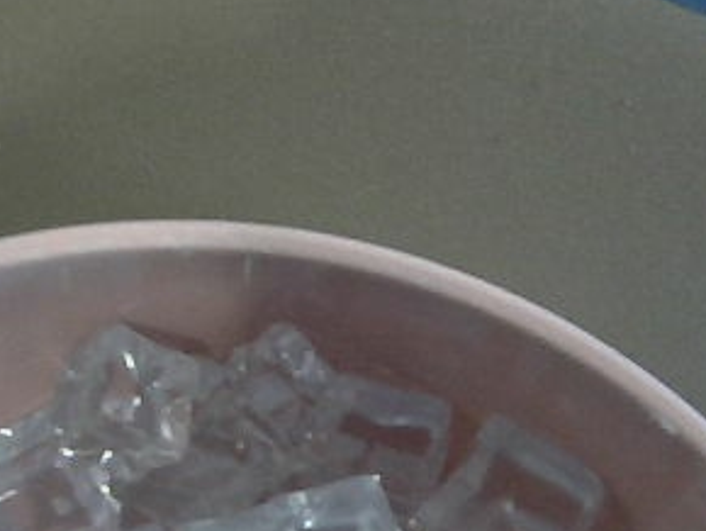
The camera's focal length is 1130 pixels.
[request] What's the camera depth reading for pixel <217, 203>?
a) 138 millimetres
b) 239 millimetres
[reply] b) 239 millimetres
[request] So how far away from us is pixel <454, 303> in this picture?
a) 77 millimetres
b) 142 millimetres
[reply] b) 142 millimetres
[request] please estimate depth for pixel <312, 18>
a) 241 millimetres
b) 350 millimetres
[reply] a) 241 millimetres
